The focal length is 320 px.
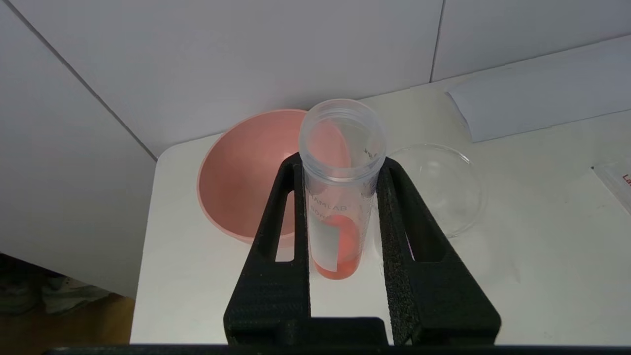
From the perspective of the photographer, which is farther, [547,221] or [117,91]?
[117,91]

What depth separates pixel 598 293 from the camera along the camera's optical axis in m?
0.264

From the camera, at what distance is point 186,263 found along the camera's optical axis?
1.127ft

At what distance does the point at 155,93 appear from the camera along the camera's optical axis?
37.0 centimetres

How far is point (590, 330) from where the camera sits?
0.251 meters

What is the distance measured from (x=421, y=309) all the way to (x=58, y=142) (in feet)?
1.606

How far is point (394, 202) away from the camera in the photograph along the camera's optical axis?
102mm

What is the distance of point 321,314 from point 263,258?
0.238 metres

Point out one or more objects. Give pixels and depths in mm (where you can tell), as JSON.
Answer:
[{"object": "beaker", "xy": [439, 187]}, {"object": "tube", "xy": [339, 221], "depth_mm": 130}]

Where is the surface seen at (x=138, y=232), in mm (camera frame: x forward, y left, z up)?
(629, 346, -114)

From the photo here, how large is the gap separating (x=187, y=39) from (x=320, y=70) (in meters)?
0.152

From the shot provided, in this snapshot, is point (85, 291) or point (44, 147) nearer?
point (44, 147)

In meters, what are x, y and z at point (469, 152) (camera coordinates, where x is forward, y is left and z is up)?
(0.360, -0.178, 0.026)

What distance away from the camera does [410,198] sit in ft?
0.334

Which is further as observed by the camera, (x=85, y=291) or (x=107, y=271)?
(x=85, y=291)

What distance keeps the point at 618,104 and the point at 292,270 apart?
0.465 meters

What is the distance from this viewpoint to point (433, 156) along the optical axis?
366mm

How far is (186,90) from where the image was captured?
376 mm
